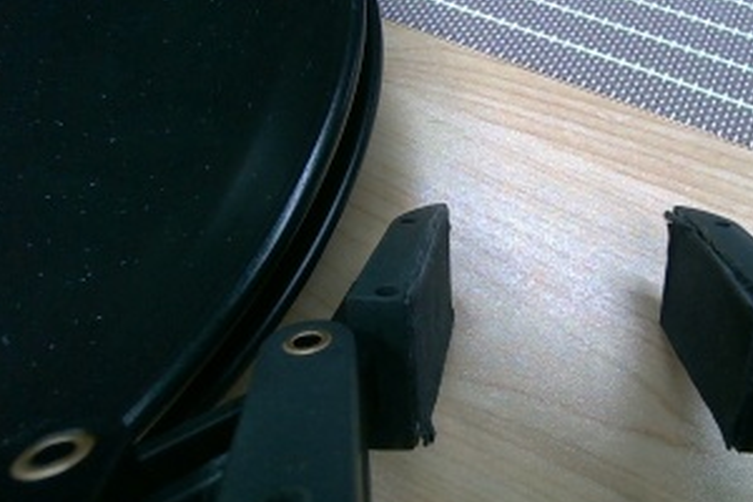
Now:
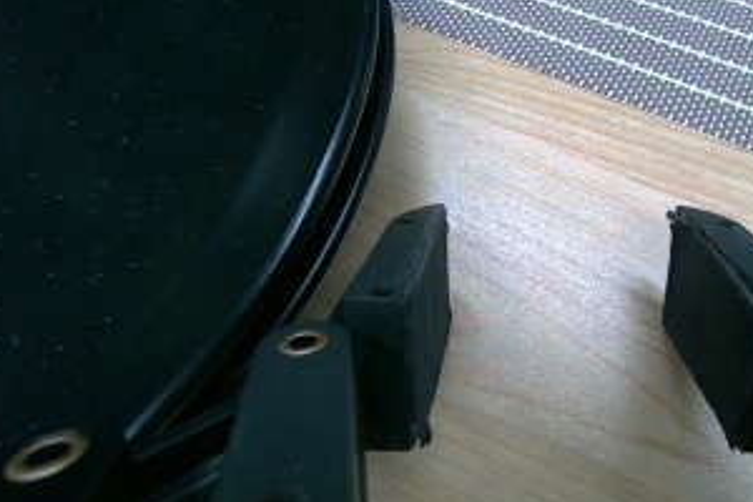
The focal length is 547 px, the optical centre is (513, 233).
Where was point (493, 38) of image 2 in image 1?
[480, 36]
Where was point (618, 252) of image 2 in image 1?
[608, 244]
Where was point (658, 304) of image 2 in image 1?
[652, 299]
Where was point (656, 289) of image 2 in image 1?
[647, 282]
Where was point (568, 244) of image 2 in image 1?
[558, 237]
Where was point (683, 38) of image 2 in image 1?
[670, 34]
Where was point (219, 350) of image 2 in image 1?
[210, 344]
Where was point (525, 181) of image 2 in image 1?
[515, 176]
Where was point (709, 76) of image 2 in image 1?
[695, 70]
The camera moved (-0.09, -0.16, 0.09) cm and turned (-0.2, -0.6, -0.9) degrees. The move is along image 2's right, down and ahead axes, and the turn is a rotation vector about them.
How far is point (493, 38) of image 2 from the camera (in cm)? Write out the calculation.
Match in image 1: (480, 36)
Lens distortion: small
With the camera's turn undone = (480, 36) rotated by (0.2, 0.6, 0.9) degrees = (489, 33)
Shift in y = 33 - 38 = -5 px, too small to triangulate
Estimated depth ~ 14.7 cm
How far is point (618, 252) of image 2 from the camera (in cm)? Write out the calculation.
Match in image 1: (608, 244)
Lens distortion: small
With the camera's turn undone = (608, 244) rotated by (0.2, 0.6, 0.9) degrees = (614, 244)
Shift in y = 244 - 252 = -8 px, too small to triangulate
Estimated depth ~ 11.7 cm
